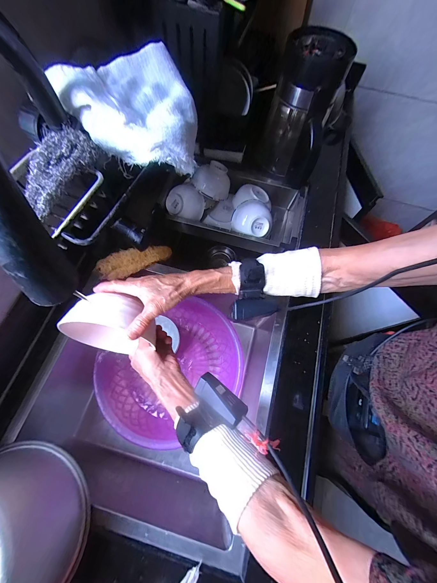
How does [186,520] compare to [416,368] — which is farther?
[186,520]

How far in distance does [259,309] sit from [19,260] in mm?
278

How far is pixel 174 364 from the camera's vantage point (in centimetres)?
36.8

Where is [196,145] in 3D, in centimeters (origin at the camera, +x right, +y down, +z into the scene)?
(-6.1, -41.0, 63.7)

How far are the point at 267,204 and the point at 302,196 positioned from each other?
102 millimetres

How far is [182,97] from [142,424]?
0.64m

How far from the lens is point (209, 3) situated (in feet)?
1.21

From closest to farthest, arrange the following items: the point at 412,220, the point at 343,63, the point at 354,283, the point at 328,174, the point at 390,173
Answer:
the point at 354,283, the point at 343,63, the point at 328,174, the point at 390,173, the point at 412,220

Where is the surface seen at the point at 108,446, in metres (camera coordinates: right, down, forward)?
(-0.282, 0.394, 0.576)

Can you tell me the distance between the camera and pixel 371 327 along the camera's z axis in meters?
0.82

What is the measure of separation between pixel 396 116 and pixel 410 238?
106.1cm

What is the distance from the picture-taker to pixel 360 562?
161mm

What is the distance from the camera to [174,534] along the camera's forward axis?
0.37 metres

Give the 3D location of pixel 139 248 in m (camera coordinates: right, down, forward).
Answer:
(-0.161, -0.087, 0.459)

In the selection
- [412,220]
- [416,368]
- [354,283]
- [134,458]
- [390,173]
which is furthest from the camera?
[412,220]

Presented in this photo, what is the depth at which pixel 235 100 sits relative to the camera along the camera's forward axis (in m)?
0.56

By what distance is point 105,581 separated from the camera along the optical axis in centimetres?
34.2

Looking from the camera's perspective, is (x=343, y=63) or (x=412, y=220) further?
(x=412, y=220)

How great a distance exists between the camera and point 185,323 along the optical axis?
672 millimetres

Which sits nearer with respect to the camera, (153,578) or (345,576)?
(345,576)

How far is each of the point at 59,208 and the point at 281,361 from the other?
457 millimetres

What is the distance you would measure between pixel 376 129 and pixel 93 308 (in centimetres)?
127.6
